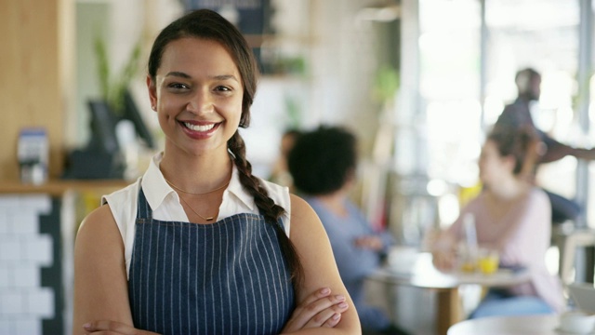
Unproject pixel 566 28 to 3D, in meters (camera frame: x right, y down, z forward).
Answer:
(1.83, -0.94, 5.86)

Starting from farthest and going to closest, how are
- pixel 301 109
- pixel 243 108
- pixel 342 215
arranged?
1. pixel 301 109
2. pixel 342 215
3. pixel 243 108

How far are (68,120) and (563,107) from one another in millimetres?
3077

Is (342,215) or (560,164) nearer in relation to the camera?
(342,215)

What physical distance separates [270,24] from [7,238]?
5444 mm

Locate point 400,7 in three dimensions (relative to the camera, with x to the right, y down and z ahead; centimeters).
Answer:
(103, -160, 863)

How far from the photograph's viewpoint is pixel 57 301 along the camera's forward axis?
4.32 m

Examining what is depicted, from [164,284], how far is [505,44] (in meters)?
5.51

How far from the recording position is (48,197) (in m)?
4.32

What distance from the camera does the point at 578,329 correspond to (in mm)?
2441

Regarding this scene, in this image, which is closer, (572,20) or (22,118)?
(22,118)

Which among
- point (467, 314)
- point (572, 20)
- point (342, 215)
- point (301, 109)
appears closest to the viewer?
point (342, 215)

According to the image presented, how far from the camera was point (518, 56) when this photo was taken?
652 centimetres

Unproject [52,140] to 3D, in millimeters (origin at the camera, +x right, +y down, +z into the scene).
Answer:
(-1272, -142, 4473)

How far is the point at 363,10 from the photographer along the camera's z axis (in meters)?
9.30

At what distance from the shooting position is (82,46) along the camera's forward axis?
984 centimetres

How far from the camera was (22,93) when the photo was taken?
4.41 m

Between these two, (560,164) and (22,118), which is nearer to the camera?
(22,118)

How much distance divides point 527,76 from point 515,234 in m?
1.85

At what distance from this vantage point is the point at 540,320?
265cm

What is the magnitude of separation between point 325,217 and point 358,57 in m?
5.74

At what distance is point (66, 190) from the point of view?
423 centimetres

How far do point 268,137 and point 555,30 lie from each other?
4062 millimetres
